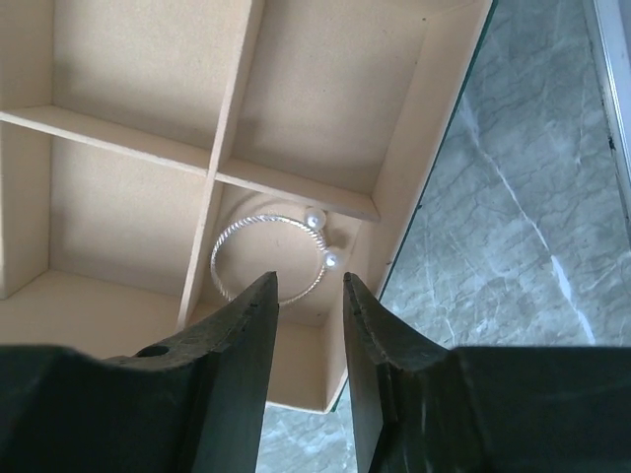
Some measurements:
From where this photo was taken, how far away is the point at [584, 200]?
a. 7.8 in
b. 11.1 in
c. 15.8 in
a.
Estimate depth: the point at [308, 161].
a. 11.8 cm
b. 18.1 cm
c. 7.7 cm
b.
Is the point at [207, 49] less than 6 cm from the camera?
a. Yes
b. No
b.
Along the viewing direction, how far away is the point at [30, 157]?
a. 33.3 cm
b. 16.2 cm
b.
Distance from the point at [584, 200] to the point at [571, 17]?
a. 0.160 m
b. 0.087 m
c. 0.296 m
b.
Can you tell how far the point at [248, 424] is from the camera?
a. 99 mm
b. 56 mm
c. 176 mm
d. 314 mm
a.
